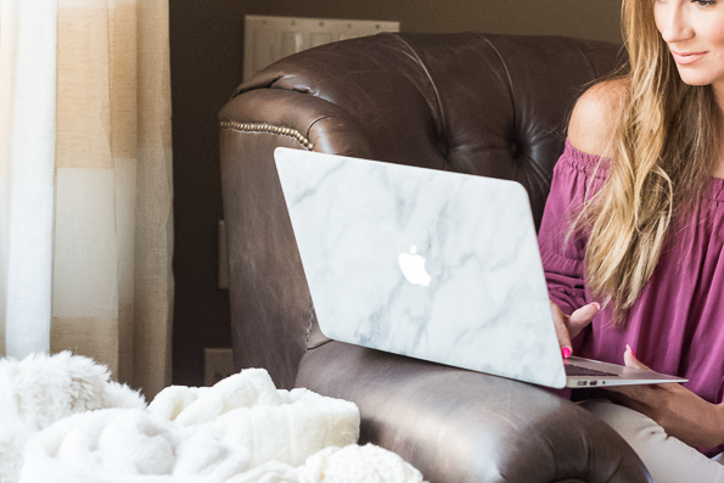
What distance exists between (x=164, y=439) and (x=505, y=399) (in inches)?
12.6

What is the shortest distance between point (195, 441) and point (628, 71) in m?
0.89

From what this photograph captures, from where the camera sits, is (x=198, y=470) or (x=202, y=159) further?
(x=202, y=159)

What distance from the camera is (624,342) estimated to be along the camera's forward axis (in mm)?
1529

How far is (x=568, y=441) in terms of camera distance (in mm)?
1064

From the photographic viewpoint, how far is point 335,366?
140cm

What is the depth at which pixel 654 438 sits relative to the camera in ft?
4.12

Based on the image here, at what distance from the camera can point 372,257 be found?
124 centimetres

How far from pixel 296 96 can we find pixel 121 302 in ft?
1.35

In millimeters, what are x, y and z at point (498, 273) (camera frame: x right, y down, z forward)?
(131, 30, 1131)

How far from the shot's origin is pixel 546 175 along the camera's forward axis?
1.77 m

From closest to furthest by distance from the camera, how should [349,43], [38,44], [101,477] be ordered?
[101,477], [38,44], [349,43]

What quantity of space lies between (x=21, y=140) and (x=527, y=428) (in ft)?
2.53

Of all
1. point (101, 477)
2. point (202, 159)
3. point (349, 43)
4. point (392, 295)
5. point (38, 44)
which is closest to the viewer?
point (101, 477)

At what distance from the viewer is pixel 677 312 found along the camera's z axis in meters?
1.51

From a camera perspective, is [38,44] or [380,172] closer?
[380,172]

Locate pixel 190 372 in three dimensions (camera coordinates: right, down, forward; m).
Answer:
(-0.33, 0.26, 2.38)

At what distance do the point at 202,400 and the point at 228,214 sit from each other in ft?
1.59

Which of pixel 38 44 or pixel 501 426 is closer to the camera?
pixel 501 426

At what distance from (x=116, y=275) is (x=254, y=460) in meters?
0.55

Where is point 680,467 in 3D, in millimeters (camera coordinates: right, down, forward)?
(336, 239, 1233)

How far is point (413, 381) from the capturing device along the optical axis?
1.26 m

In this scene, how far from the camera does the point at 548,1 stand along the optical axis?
2.29 m
